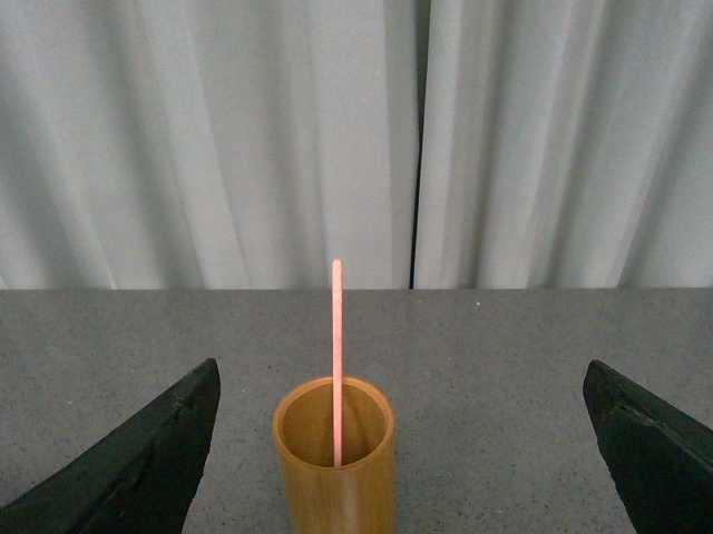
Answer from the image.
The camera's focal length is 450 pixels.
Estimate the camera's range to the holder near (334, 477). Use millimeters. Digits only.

257

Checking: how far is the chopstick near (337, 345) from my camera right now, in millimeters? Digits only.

313

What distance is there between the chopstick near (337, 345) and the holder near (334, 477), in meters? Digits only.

0.088

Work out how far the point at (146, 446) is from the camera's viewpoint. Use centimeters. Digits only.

7.1

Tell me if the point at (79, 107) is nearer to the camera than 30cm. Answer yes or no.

no

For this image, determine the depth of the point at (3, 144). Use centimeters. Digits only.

58.7

